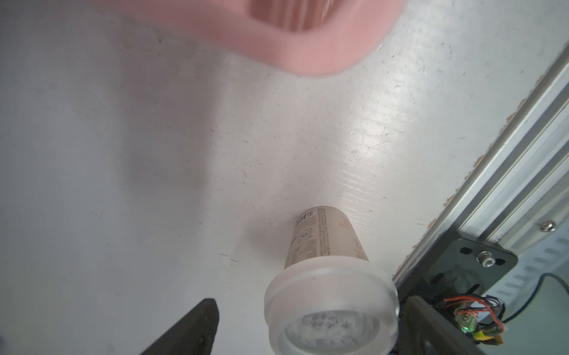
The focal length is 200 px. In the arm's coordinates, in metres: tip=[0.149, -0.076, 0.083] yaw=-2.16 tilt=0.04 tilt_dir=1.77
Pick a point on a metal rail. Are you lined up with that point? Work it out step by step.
Metal rail: at (508, 172)
Spot straight below the gripper: (300, 224)
Offset right in the picture ≈ 0.148 m
Offset up in the picture ≈ 0.031 m
Picture right, in the arm's axes = (cos(yaw), sin(yaw)) = (cos(-2.16), sin(-2.16)) = (-0.556, -0.831)
Picture up, in the arm's axes = (-sin(yaw), cos(yaw)) = (0.831, -0.556)
Move = offset right * picture right + offset up * picture up = 0.148 * (-0.556, -0.831) + 0.031 * (0.831, -0.556) = (-0.057, -0.140) m
New position = tip + move = (0.149, -0.076) + (-0.057, -0.140) = (0.092, -0.216) m
Distance to move = sqrt((-0.057)^2 + (-0.140)^2) = 0.151 m
Lined up (within 0.02 m)? 0.151 >= 0.02, so no
